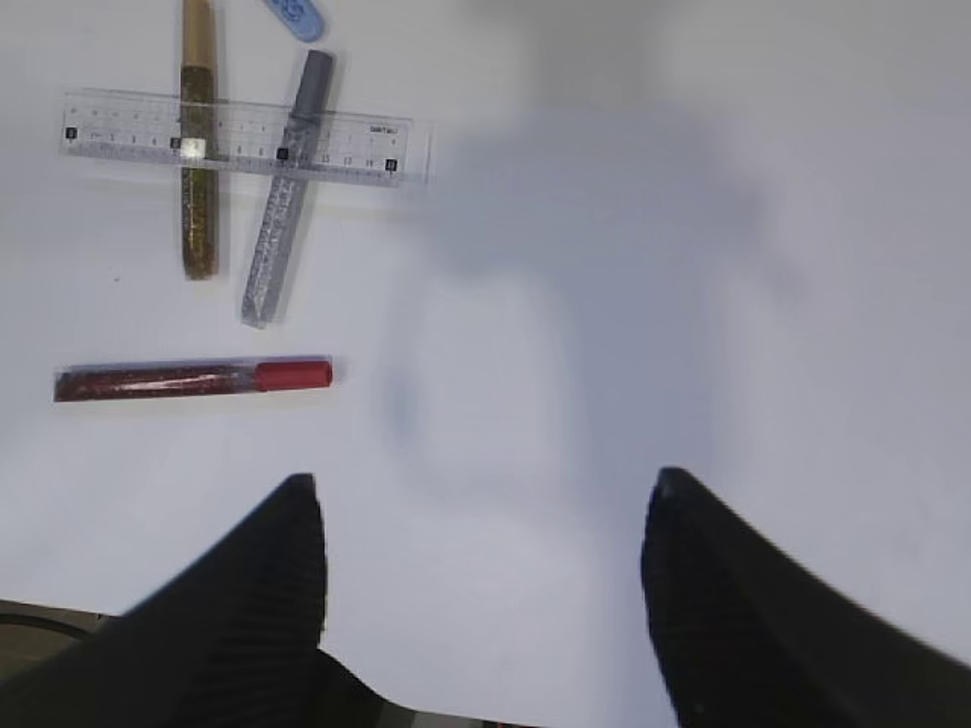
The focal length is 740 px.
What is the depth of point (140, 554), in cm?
36.1
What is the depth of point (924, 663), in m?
0.069
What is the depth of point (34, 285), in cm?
36.4
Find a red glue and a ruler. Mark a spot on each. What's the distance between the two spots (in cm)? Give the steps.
Red glue: pixel (188, 379), depth ≈ 34.9 cm
Ruler: pixel (243, 141), depth ≈ 35.3 cm
Offset in the image plane ≈ 11.5 cm
Depth offset = 35.3 - 34.9 = 0.4 cm
Straight-line distance = √(offset in the image plane² + depth offset²) = √(11.5² + 0.4²) = 11.5 cm
